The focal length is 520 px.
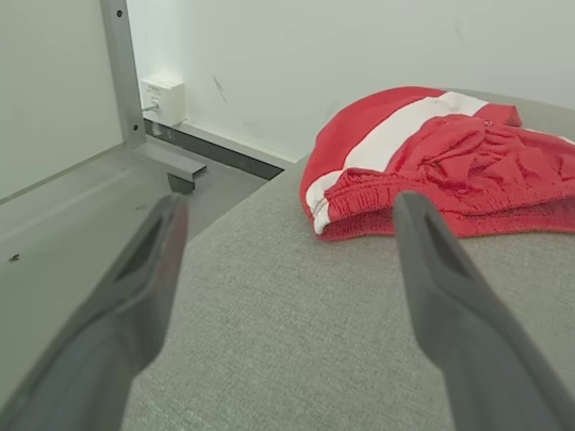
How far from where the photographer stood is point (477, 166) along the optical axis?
1.234 feet

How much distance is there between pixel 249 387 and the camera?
0.266 meters

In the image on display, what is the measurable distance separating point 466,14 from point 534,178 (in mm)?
429

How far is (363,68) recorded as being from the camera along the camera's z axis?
0.821 meters

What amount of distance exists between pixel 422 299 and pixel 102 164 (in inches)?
47.87

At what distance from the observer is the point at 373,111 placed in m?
0.456

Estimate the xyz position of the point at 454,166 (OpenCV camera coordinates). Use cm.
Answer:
(11.9, -3.5, 36.7)

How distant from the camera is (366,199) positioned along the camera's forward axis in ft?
1.056

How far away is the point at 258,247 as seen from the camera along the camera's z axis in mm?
350

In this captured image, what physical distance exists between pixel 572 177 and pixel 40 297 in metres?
0.772

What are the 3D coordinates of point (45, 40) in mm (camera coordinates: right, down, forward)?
(-389, -282, 809)

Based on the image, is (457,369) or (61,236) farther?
(61,236)

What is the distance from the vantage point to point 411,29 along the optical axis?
0.752 meters

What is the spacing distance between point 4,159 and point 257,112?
44.4 cm

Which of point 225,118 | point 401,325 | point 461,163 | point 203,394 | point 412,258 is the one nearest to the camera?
point 412,258

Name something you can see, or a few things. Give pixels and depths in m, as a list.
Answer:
- garment [455, 163]: 0.370 m

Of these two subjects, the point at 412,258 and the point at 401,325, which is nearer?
the point at 412,258

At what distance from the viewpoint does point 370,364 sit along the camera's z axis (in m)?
0.271
